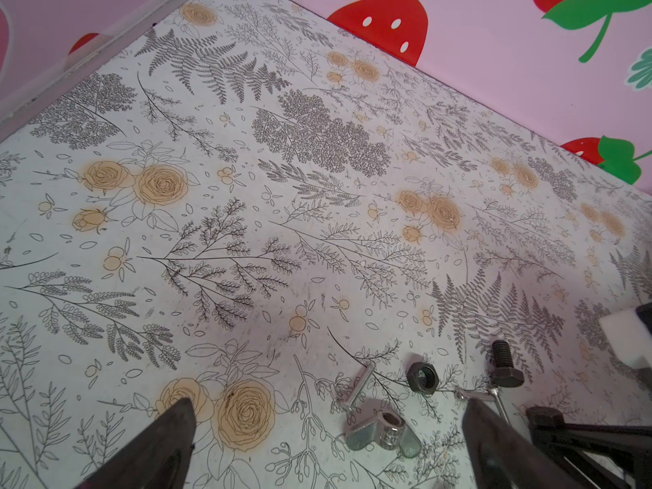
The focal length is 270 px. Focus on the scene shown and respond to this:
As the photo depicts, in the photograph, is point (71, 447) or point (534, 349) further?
point (534, 349)

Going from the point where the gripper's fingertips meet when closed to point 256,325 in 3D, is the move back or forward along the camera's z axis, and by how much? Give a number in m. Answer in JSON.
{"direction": "forward", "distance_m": 0.112}

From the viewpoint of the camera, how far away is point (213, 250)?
22.3cm

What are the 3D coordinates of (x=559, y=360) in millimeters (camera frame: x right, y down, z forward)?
(227, 105, 256)

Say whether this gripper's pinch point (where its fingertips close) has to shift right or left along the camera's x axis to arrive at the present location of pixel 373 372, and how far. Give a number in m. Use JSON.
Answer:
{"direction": "right", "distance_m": 0.034}

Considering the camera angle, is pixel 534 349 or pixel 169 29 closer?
pixel 534 349

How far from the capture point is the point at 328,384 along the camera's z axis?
0.200m

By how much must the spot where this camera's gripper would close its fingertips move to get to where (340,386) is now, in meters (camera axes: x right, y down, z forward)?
(0.008, 0.046, 0.107)

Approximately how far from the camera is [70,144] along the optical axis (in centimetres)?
23.4

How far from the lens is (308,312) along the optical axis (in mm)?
219

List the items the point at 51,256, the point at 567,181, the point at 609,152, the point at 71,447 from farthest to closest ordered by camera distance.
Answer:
1. the point at 609,152
2. the point at 567,181
3. the point at 51,256
4. the point at 71,447

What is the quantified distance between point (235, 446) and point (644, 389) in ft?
1.299

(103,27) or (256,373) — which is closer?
(256,373)

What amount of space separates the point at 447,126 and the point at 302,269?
29.5 cm

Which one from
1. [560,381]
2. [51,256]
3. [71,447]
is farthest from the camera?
[560,381]

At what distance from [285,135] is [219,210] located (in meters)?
0.111

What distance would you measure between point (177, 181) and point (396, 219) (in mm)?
207

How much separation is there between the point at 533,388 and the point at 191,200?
338mm

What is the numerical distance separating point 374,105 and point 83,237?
328 mm

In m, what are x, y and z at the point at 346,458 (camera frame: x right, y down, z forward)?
(0.014, 0.136, 0.182)

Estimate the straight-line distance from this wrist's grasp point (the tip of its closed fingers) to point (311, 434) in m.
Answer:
0.113

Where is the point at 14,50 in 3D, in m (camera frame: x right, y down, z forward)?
(-0.300, -0.176, 0.279)

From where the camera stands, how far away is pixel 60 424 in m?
0.158

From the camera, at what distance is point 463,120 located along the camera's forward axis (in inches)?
15.59

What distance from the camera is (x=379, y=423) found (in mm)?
180

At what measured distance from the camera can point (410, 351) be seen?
22.5 centimetres

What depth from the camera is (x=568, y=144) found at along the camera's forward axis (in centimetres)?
45.2
